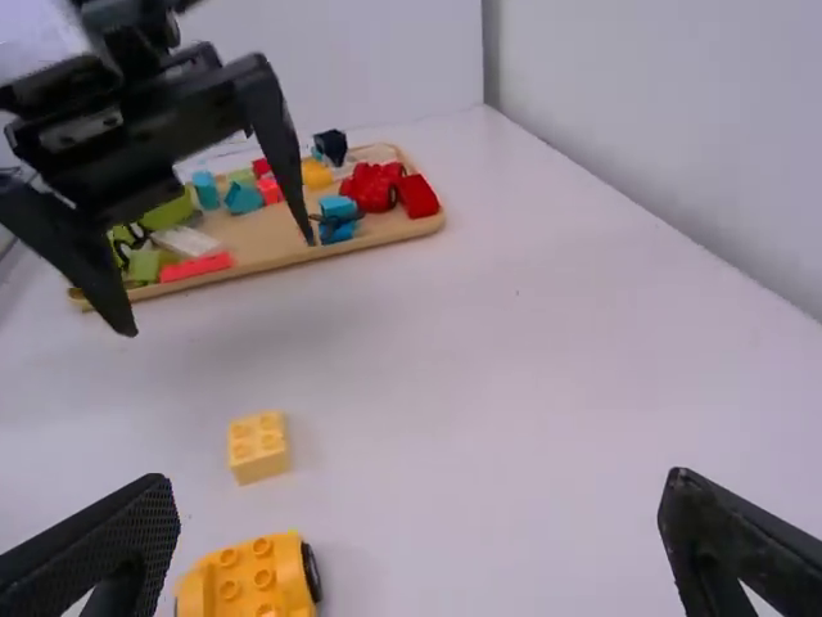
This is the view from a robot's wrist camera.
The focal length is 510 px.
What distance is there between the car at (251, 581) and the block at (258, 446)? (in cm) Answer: 8.1 centimeters
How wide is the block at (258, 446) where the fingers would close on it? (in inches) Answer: 1.4 inches
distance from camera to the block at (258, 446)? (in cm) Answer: 29.6 centimeters
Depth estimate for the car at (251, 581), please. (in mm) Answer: 231 millimeters
